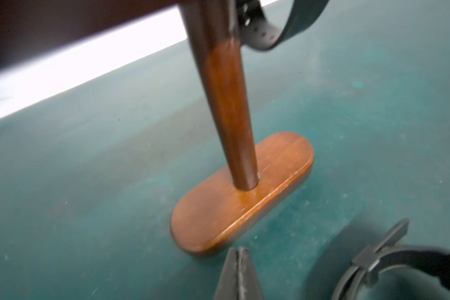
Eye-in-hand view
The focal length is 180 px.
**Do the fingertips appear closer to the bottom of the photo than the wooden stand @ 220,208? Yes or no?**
Yes.

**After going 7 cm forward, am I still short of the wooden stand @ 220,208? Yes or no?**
No.

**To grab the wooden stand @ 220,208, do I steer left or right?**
left

